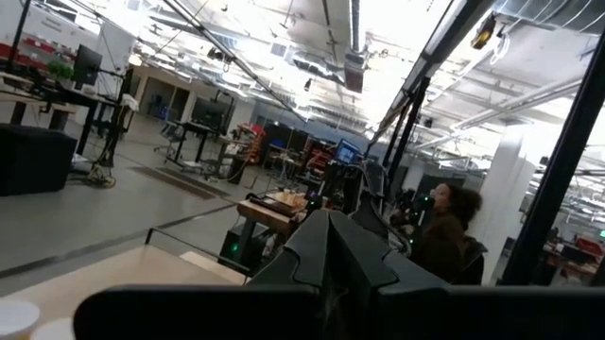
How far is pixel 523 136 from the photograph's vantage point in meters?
4.444

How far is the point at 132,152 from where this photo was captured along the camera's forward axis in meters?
5.216

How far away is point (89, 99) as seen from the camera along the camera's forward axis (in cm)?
343.6

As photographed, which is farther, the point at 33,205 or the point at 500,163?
the point at 500,163

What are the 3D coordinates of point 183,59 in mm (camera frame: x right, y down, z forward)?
(-2093, -1973, 5287)

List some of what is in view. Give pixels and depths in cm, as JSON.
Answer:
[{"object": "table", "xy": [269, 214], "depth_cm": 172.1}]

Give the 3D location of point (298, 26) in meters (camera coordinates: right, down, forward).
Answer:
(-0.089, -2.117, 4.430)

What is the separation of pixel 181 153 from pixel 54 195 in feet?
8.989

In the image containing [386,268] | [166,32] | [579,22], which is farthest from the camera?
[166,32]

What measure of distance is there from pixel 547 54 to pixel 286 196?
3067 mm

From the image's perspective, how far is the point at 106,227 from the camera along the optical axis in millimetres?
2613

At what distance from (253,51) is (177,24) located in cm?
131.2

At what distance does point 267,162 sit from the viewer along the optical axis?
550.5 cm

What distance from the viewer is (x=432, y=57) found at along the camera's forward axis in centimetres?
239.9

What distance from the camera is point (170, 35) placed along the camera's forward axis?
5148mm

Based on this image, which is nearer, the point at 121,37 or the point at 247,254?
the point at 247,254

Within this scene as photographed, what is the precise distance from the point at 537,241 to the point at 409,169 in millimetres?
4993

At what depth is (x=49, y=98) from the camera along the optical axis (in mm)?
2991
